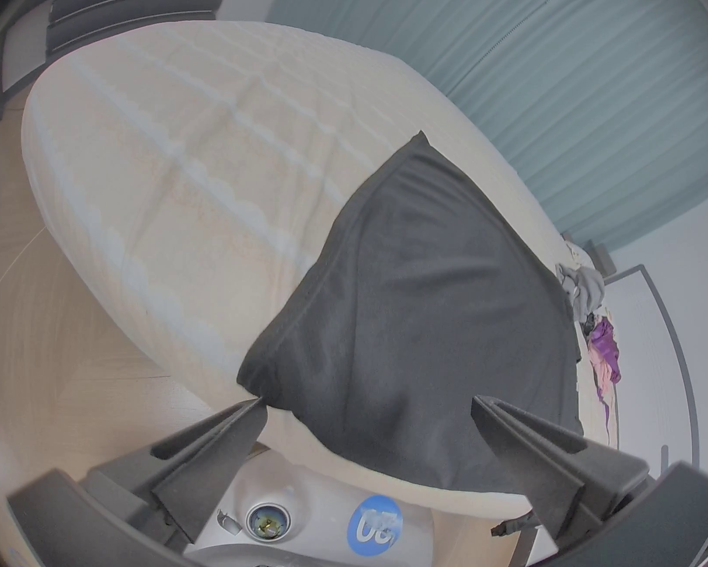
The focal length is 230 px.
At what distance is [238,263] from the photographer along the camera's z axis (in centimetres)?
12.5

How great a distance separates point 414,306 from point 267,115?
0.226 m

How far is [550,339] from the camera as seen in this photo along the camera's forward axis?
301 millimetres

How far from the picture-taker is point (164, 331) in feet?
0.328

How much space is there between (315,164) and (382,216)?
76mm

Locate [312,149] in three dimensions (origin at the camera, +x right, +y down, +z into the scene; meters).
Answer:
(-0.040, -0.126, 0.195)

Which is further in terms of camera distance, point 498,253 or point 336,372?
point 498,253

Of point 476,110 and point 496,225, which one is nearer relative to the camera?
point 496,225

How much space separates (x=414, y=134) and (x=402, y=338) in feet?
1.179

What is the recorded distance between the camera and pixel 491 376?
0.185 metres

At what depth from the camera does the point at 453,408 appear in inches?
5.82

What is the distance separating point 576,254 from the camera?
0.996 meters

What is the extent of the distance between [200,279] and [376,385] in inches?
4.66

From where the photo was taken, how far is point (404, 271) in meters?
0.175

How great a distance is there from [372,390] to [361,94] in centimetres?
43.0

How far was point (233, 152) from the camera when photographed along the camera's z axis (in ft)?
0.497

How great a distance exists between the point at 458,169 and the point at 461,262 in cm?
21.2

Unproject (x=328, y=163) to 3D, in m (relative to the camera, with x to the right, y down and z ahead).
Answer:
(-0.024, -0.112, 0.197)

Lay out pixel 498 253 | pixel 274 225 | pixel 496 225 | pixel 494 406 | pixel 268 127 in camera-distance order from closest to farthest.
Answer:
pixel 494 406 < pixel 274 225 < pixel 268 127 < pixel 498 253 < pixel 496 225

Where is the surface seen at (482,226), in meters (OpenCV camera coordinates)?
(0.191, -0.087, 0.300)

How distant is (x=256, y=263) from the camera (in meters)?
0.130

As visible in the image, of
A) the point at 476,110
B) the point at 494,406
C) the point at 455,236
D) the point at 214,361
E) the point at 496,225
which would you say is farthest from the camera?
the point at 476,110

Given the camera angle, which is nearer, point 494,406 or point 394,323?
point 494,406
